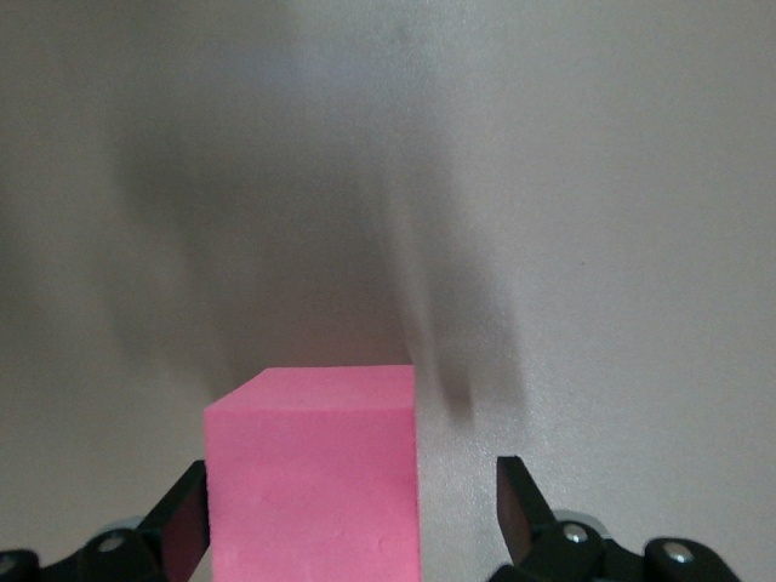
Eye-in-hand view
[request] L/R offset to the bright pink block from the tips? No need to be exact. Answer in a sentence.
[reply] The TCP must translate sideways to align with the bright pink block, by 1 centimeter to the left.
